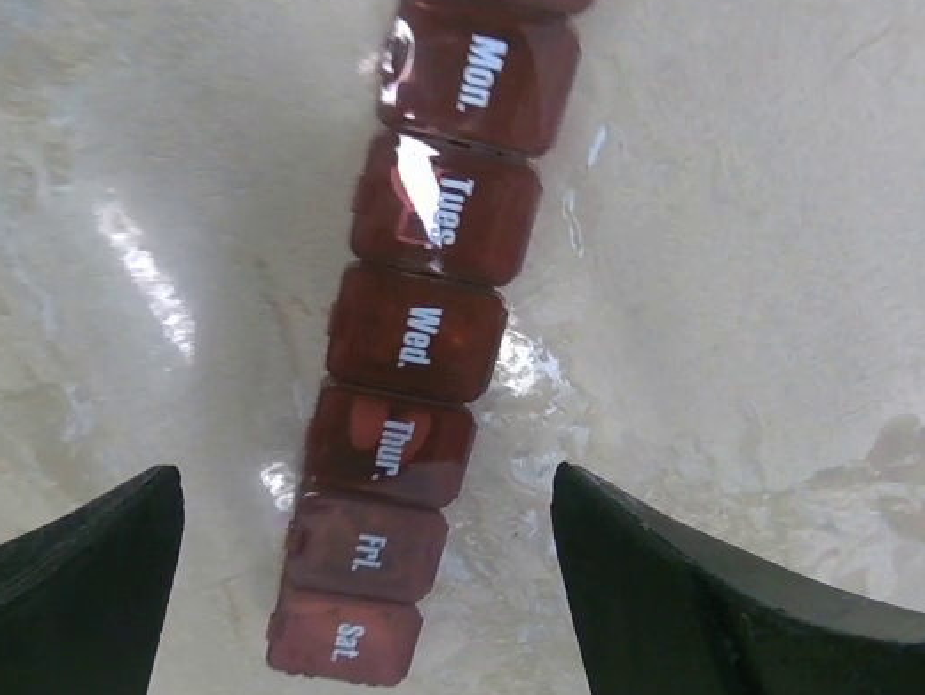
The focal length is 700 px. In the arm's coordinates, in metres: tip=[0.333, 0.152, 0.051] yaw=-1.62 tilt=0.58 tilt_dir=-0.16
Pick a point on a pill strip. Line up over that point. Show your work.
Pill strip: at (483, 48)
Spot straight below the gripper: (360, 445)
Offset right in the picture ≈ 0.025 m
Offset up in the picture ≈ 0.087 m
Picture right, in the arm's axes = (cos(yaw), sin(yaw)) = (cos(-1.62), sin(-1.62)) = (-0.049, -0.999)
Picture up, in the arm's axes = (-sin(yaw), cos(yaw)) = (0.999, -0.049)
Move = offset right · picture right + offset up · picture up = 0.025 · (-0.049, -0.999) + 0.087 · (0.999, -0.049) = (0.086, -0.029) m
New position = tip + move = (0.333, 0.152) + (0.086, -0.029) = (0.419, 0.123) m
Length of the move = √(0.086² + (-0.029)²) = 0.091 m
Lined up already (within 0.02 m)? 0.091 ≥ 0.02, so no
